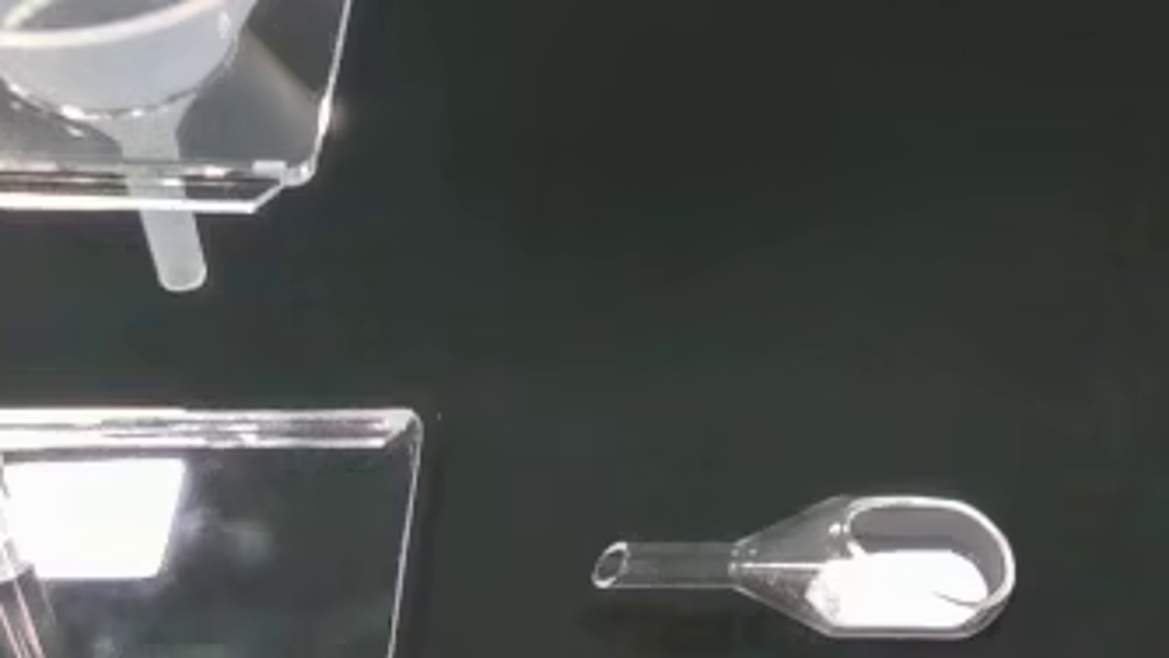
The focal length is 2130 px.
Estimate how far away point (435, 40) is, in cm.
70.0
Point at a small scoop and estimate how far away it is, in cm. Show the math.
Position in the image: (845, 565)
Edge pixels: (596, 567), (1013, 567)
Size in pixels = 1013 − 596 = 417 px
True size ≈ 10.7 cm
Distance = focal length × true size / size in pixels = 2130 × 10.7 / 417 = 54.7 cm
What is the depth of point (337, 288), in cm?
61.8
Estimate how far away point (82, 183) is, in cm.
40.3
